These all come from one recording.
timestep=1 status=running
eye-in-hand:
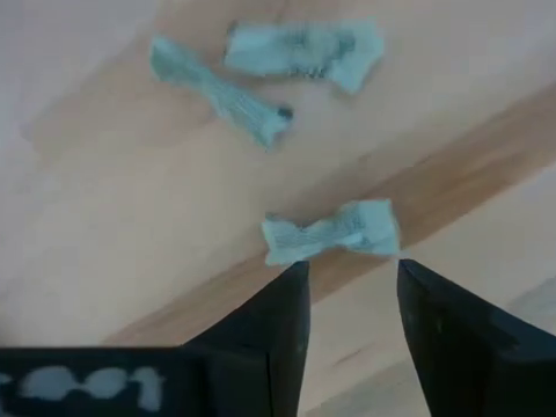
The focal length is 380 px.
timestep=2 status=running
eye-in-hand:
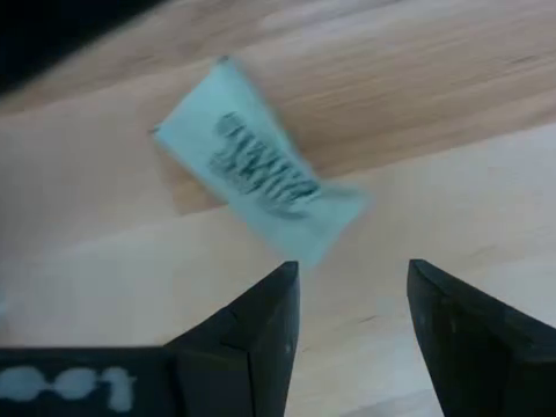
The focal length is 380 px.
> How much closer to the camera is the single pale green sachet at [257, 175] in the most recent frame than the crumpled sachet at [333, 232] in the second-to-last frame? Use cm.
3 centimetres
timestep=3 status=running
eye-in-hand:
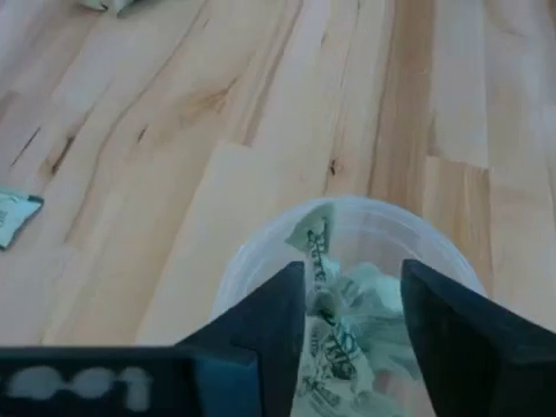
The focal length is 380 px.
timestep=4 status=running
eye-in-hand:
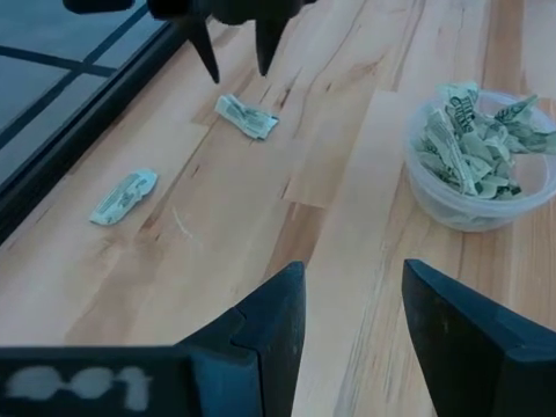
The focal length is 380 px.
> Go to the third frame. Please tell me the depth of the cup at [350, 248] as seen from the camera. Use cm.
18 centimetres
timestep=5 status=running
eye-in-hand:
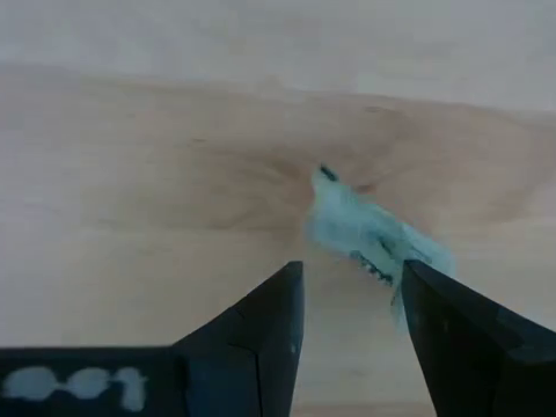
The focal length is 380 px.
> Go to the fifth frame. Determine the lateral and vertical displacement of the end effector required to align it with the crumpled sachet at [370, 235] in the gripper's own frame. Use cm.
0 centimetres right / 1 centimetre up
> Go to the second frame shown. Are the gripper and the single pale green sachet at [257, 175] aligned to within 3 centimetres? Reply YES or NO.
NO
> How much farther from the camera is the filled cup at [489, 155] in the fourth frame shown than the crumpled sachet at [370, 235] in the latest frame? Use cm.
12 centimetres
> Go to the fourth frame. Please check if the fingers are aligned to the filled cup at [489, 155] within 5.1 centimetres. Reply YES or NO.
NO
